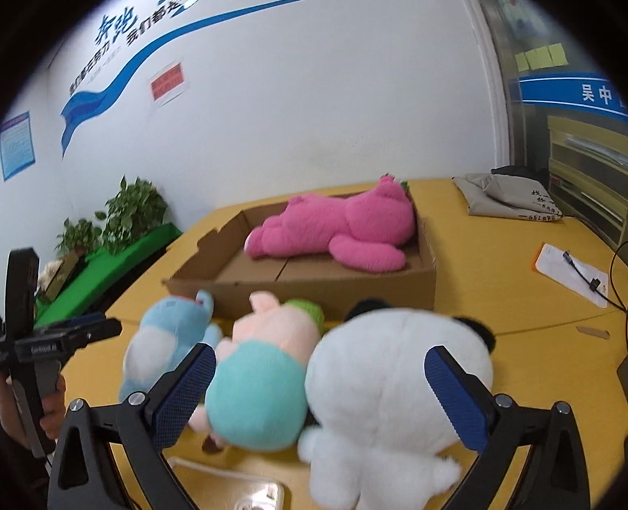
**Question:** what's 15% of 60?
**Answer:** it's 9

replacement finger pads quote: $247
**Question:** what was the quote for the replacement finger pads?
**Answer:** The quote was $247.

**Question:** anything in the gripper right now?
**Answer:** no, the jaws are open and empty

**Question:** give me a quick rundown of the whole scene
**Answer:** Several plush toys are on a table in an office-like room, with a pink one lying in an open cardboard box and three more in front of it. A folded grey cloth bag and a black cable are off to the right. Green plants and a white wall with blue lettering are in the background.

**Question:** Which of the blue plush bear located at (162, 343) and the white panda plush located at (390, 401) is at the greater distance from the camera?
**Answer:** blue plush bear

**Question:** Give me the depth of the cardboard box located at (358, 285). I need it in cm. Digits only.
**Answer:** 29.6

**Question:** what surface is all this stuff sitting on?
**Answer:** It's sitting on a yellow tabletop.

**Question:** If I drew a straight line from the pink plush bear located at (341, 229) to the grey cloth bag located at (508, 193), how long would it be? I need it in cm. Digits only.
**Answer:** 50.8

